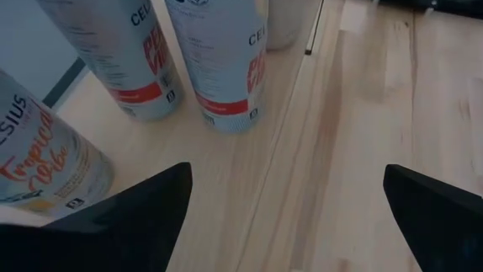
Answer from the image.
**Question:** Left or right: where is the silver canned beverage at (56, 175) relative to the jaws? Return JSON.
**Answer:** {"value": "left"}

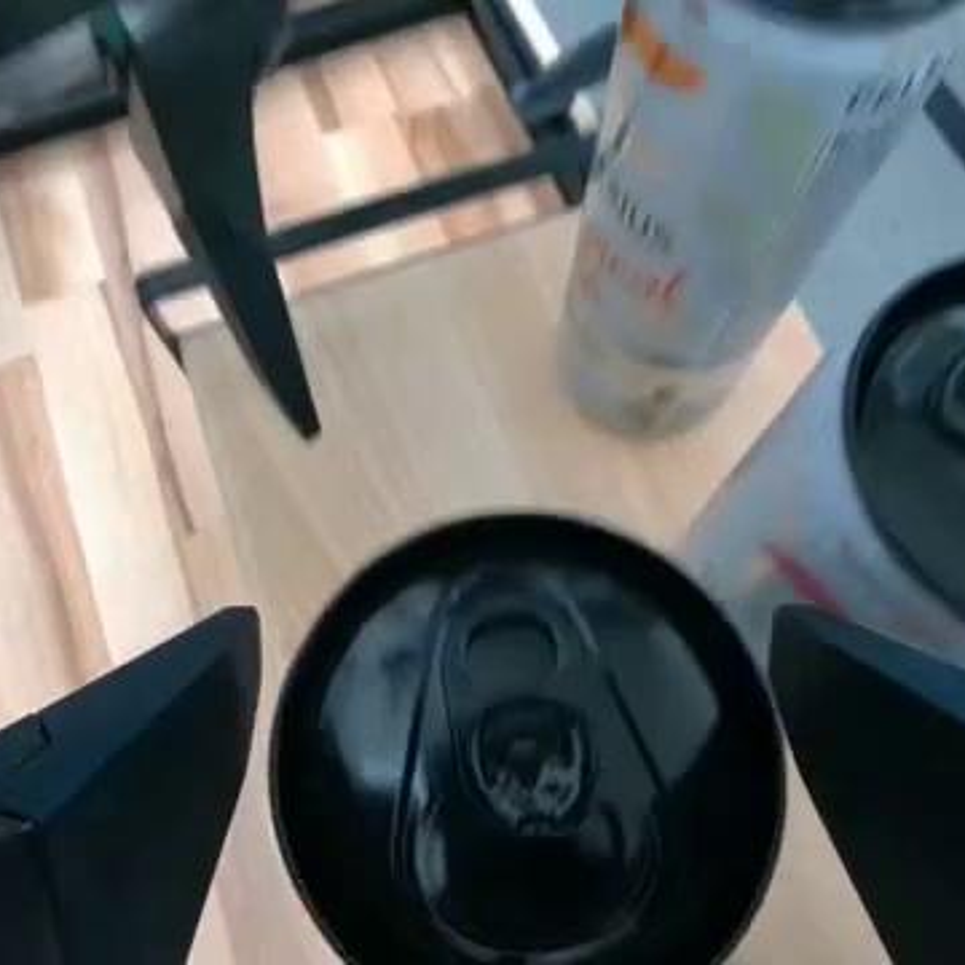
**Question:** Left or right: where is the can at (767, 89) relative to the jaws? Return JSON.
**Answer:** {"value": "right"}

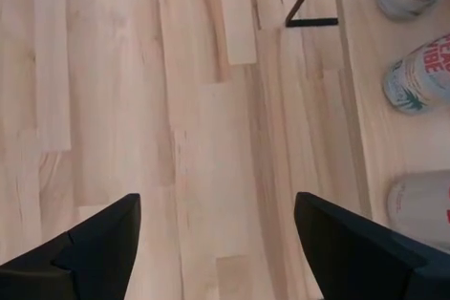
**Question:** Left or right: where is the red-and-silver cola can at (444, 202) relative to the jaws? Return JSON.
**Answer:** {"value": "right"}

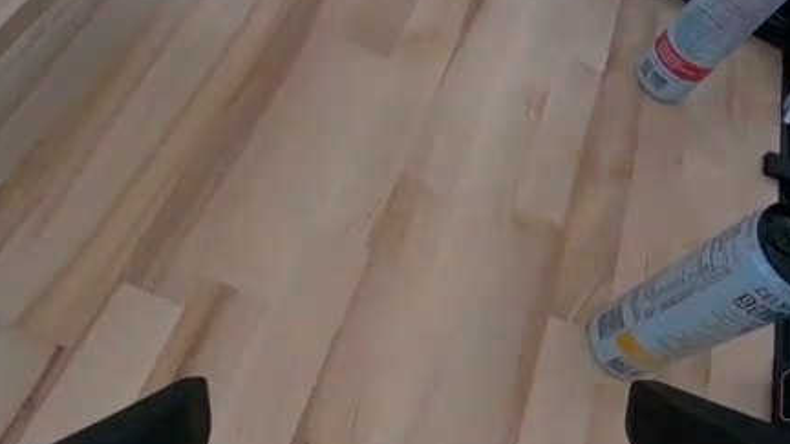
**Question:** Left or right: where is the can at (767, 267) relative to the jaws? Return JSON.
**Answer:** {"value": "right"}

